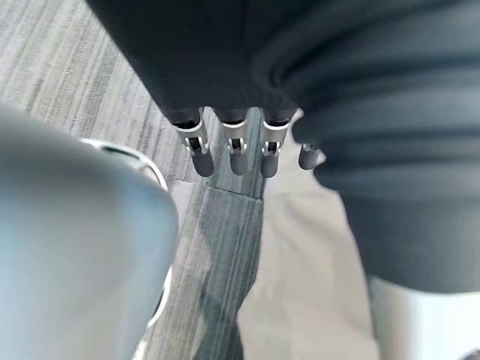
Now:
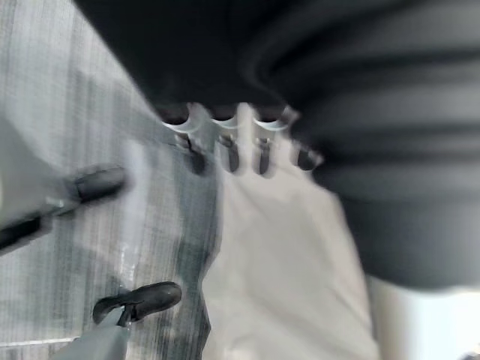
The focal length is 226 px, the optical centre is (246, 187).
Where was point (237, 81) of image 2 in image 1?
on the gripper
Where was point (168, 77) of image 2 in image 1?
on the gripper
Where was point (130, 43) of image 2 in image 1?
on the gripper
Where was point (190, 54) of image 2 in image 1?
on the gripper
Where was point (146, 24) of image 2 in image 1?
on the gripper
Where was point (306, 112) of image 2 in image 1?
on the gripper
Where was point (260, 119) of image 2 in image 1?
on the gripper
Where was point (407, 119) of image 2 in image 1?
on the gripper
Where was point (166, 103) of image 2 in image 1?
on the gripper
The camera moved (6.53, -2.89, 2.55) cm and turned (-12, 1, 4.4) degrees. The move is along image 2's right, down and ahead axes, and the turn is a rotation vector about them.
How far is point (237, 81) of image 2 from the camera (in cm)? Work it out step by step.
Same point in image 1: it moves with the camera, so can't triangulate
Depth: about 6.9 cm
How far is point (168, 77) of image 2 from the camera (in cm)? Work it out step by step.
Same point in image 1: it moves with the camera, so can't triangulate
Depth: about 7.1 cm
